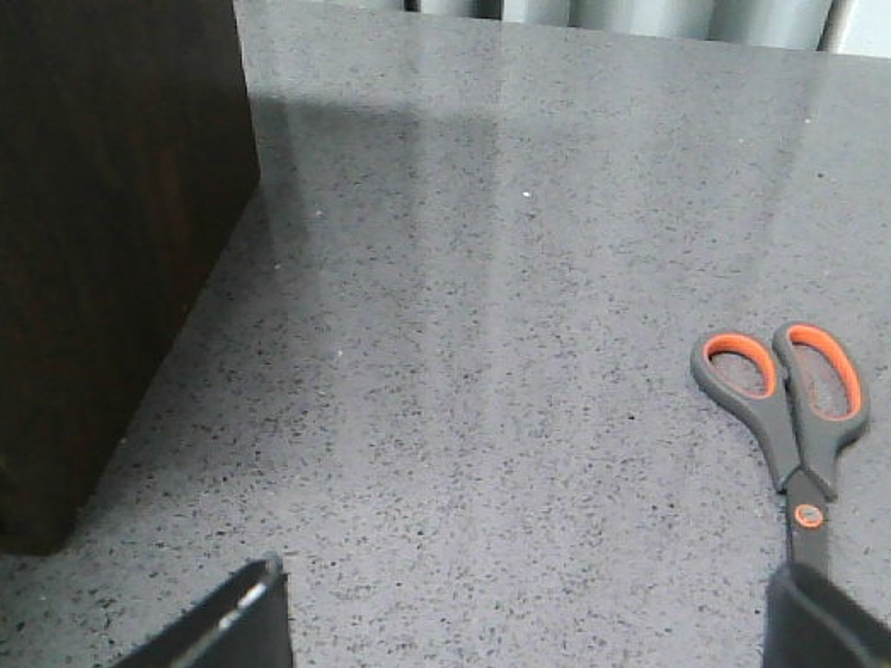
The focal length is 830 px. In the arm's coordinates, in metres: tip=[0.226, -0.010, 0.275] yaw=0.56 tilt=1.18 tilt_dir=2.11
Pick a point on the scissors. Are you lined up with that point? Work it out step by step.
Scissors: pixel (799, 438)
Spot straight below the gripper: below the picture
Offset right in the picture: about 0.119 m
Offset up in the picture: about 0.179 m
Picture right, in the arm's axes = (cos(yaw), sin(yaw)) = (cos(0.56), sin(0.56)) = (0.847, 0.531)
Picture up, in the arm's axes = (-sin(yaw), cos(yaw)) = (-0.531, 0.847)
Move = offset right * picture right + offset up * picture up = 0.119 * (0.847, 0.531) + 0.179 * (-0.531, 0.847) = (0.006, 0.215) m
New position = tip + move = (0.226, -0.010) + (0.006, 0.215) = (0.232, 0.205) m
Length of the move = sqrt(0.006^2 + 0.215^2) = 0.215 m
Lined up (within 0.02 m)? 0.215 >= 0.02, so no
